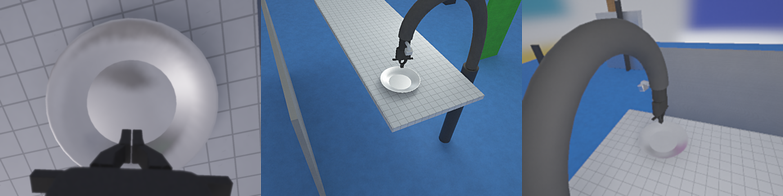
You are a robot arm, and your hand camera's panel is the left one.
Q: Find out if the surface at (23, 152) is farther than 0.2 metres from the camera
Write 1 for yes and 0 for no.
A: 1
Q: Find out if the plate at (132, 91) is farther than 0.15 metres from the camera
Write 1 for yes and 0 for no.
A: 1
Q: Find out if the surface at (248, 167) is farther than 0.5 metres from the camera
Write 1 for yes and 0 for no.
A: 0
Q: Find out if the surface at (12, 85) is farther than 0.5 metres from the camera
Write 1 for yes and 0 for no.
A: 0
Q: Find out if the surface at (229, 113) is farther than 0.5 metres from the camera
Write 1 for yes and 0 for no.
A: 0
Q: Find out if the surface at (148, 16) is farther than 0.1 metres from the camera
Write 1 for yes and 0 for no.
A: 1
